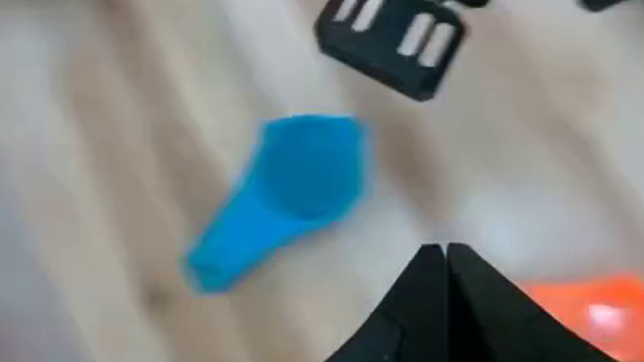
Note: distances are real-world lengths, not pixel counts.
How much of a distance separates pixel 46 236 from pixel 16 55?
0.443 feet

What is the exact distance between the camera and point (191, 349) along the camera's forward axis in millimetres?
335

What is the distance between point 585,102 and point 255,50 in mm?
228

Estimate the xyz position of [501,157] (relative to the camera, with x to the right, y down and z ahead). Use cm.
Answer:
(11.8, -1.5, 33.2)

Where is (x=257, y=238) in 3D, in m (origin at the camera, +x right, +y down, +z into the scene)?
(-0.036, 0.033, 0.311)

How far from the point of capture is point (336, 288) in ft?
1.083

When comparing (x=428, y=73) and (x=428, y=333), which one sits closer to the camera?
(x=428, y=333)

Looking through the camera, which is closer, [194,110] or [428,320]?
[428,320]

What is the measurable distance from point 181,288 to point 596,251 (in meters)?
0.263

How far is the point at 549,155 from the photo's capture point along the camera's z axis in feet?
1.074

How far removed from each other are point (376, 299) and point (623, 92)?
0.703 ft

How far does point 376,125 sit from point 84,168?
19.8 centimetres

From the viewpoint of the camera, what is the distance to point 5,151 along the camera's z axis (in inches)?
15.09

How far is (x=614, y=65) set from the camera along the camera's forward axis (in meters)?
0.334

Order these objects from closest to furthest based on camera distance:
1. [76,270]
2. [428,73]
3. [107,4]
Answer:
[428,73]
[76,270]
[107,4]

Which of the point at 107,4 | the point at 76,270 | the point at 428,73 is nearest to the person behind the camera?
the point at 428,73

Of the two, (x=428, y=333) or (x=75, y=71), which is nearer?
(x=428, y=333)

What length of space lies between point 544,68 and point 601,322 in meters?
0.168

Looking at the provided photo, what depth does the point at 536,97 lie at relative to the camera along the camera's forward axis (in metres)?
0.337

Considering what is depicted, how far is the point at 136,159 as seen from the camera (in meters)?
0.368

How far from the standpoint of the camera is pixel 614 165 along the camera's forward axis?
0.320 m

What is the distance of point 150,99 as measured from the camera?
37.6 cm

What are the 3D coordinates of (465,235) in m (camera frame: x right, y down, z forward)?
(0.092, 0.034, 0.325)
